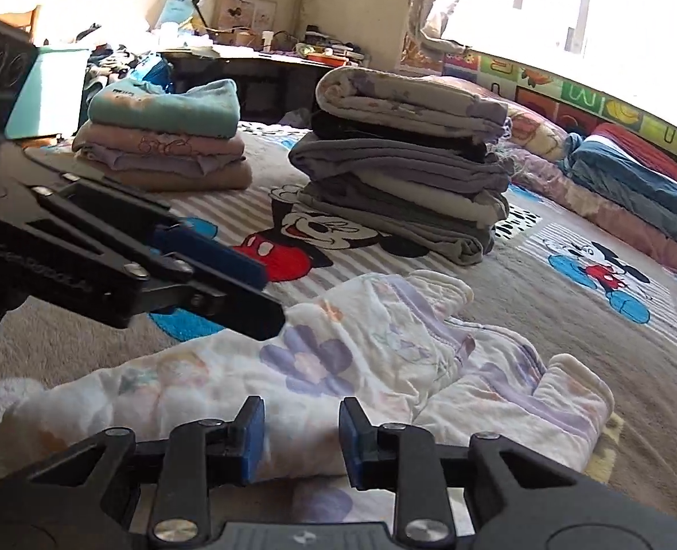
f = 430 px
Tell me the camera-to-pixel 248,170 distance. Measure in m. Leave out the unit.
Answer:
0.55
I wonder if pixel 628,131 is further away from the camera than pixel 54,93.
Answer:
Yes.
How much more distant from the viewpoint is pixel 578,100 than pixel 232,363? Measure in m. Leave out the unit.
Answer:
1.14
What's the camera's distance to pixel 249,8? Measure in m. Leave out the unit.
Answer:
1.78
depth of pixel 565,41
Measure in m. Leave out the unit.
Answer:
1.38
